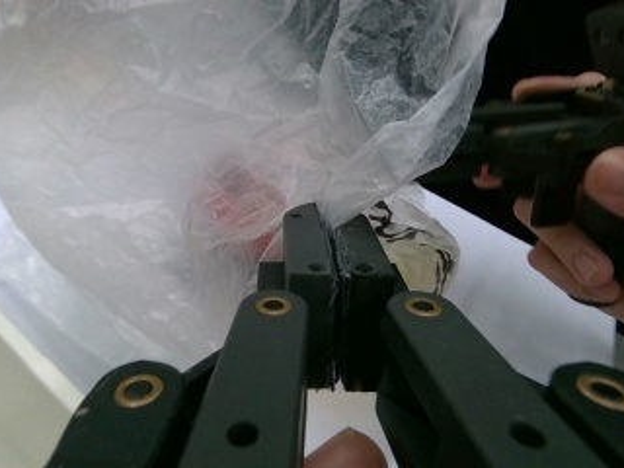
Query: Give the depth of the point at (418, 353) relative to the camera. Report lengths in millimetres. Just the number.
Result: 63
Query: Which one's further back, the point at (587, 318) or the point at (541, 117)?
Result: point at (587, 318)
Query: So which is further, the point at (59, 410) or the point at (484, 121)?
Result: point at (484, 121)
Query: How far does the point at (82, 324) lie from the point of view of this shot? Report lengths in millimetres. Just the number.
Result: 207
